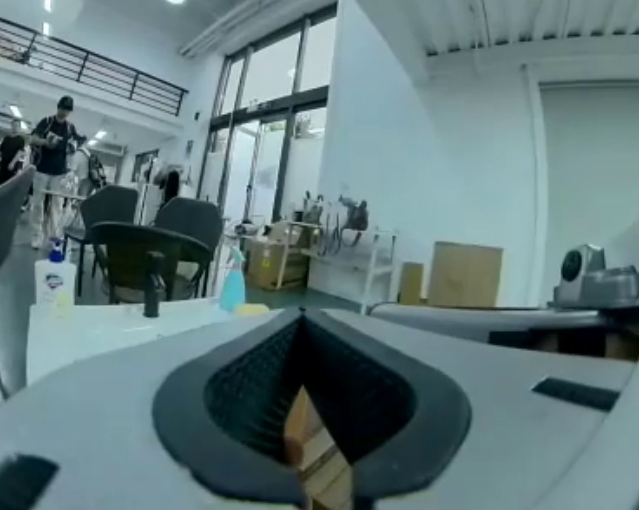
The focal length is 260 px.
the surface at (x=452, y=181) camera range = 225.8cm.
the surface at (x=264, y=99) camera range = 402.4cm.
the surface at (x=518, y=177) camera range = 193.1cm.
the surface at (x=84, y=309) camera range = 52.6cm.
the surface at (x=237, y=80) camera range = 445.2cm.
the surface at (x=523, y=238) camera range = 196.9cm.
